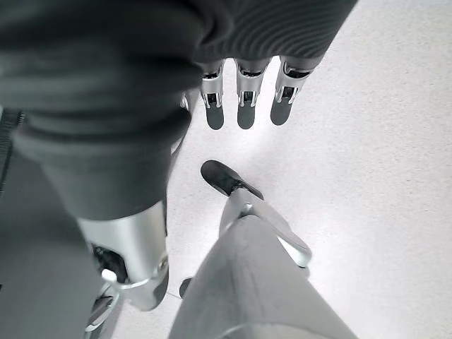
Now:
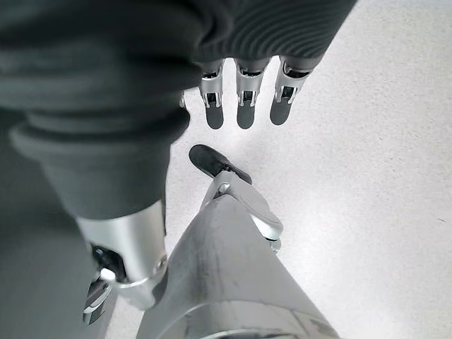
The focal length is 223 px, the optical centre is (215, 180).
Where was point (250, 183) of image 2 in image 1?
[262, 199]
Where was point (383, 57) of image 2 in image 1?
[398, 79]
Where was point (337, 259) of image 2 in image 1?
[352, 284]
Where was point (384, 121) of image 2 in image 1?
[400, 143]
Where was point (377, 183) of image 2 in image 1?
[394, 205]
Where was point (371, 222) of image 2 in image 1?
[388, 246]
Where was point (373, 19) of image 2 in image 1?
[389, 43]
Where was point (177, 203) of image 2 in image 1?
[186, 218]
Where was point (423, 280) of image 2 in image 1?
[442, 309]
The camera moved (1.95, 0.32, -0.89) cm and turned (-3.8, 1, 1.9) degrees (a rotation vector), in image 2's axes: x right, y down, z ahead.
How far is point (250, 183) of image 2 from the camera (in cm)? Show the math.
Match in image 1: (262, 199)
Lens distortion: small
Without the rotation = (262, 199) rotated by (3.8, -1, -1.9) degrees = (258, 183)
Parallax in x = 258 − 250 = 8 px, too small to triangulate
Estimated depth ≈ 59.3 cm
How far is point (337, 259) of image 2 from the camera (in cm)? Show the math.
Match in image 1: (352, 284)
Lens distortion: small
Without the rotation = (352, 284) rotated by (3.8, -1, -1.9) degrees = (346, 261)
Parallax in x = 346 − 337 = 9 px, too small to triangulate
Estimated depth ≈ 61.1 cm
